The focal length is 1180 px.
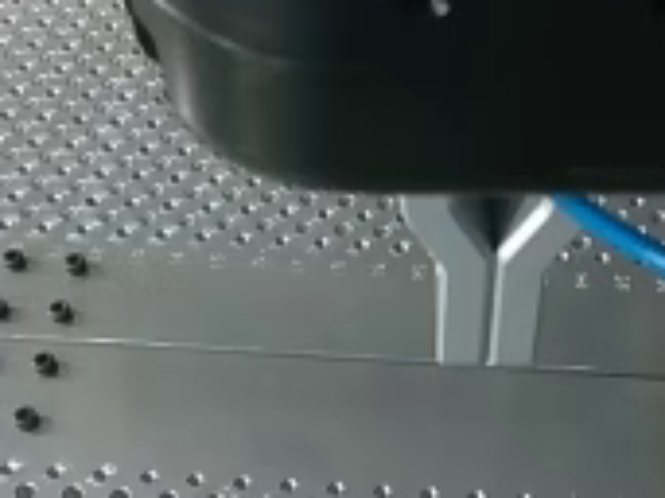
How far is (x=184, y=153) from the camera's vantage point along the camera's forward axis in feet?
2.090

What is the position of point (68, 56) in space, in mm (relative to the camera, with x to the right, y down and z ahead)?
(-151, -110, 690)

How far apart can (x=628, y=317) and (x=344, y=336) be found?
0.135 meters

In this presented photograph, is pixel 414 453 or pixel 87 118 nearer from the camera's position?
pixel 414 453

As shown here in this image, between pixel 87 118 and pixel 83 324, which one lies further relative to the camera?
pixel 87 118

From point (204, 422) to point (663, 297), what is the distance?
225 millimetres

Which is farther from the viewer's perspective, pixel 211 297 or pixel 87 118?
pixel 87 118

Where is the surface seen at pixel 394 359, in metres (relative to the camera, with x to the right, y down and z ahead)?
(0.029, 0.051, 0.541)

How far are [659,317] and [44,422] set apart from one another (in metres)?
0.286

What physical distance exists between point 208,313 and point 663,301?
217 millimetres

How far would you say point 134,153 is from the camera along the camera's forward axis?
2.088 ft

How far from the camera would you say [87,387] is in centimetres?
53.5

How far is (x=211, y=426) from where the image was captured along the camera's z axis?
20.42 inches

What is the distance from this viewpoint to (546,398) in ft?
1.719

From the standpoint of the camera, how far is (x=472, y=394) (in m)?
0.526

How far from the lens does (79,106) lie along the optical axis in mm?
661

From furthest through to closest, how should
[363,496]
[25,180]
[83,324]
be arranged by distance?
[25,180] → [83,324] → [363,496]

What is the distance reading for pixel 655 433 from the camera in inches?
20.07

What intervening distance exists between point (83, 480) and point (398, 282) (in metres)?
0.174

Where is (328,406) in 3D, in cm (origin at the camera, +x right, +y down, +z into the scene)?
(-0.2, 7.0, 52.4)

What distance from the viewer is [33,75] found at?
2.232 feet

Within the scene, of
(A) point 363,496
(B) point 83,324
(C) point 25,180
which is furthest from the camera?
(C) point 25,180

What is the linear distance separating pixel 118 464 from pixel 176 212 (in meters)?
0.149
